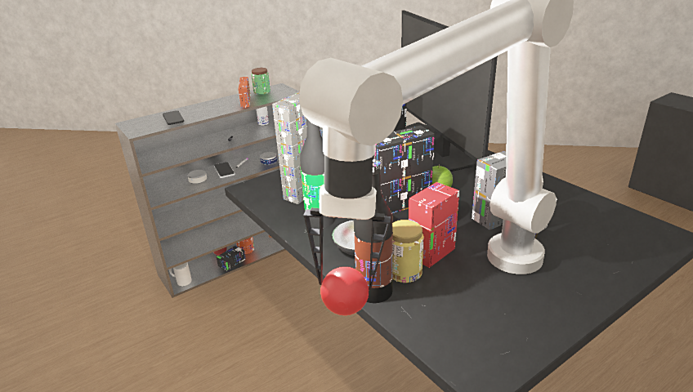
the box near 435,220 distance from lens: 110 cm
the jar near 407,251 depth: 106 cm
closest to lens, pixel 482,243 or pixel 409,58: Pixel 409,58
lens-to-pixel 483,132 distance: 134 cm
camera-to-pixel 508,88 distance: 93 cm
